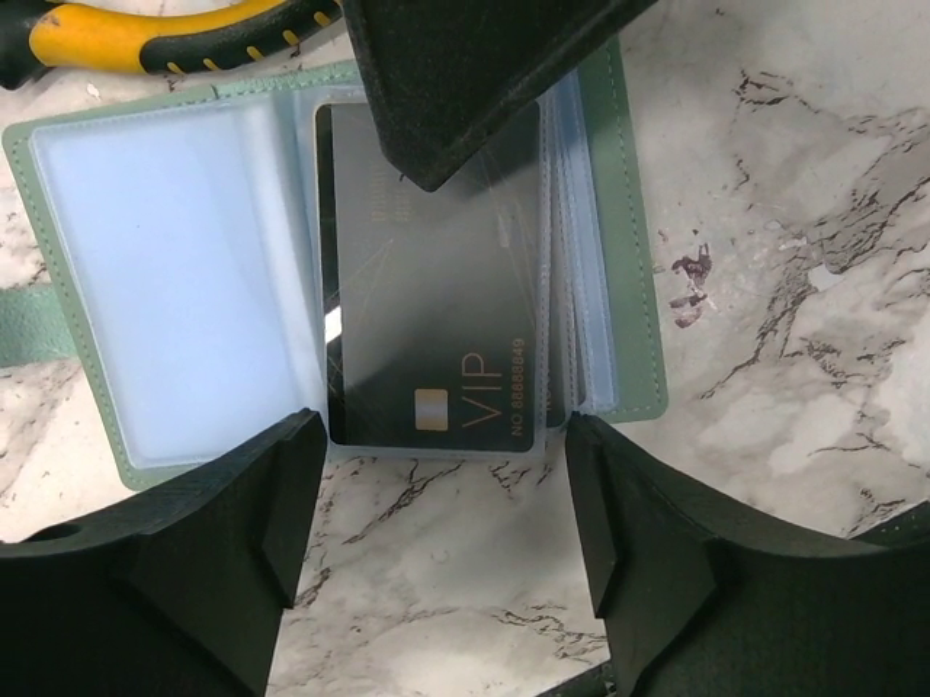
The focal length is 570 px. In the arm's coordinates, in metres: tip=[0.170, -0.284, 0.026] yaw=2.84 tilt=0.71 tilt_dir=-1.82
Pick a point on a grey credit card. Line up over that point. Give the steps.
Grey credit card: at (430, 275)
Spot straight below the gripper: (444, 427)
Error right in the picture ≈ -0.002 m
Error up in the picture ≈ 0.039 m
Picture right, in the arm's axes = (cos(yaw), sin(yaw)) = (cos(2.84), sin(2.84)) = (-0.955, 0.297)
Picture up, in the arm's axes = (-sin(yaw), cos(yaw)) = (-0.297, -0.955)
Move = error right × picture right + error up × picture up = -0.002 × (-0.955, 0.297) + 0.039 × (-0.297, -0.955) = (-0.010, -0.038) m
Target = tip + move = (0.170, -0.284) + (-0.010, -0.038) = (0.160, -0.322) m
Length of the move = √((-0.010)² + (-0.038)²) = 0.039 m
Lined up before moving (within 0.02 m)? 0.039 ≥ 0.02, so no
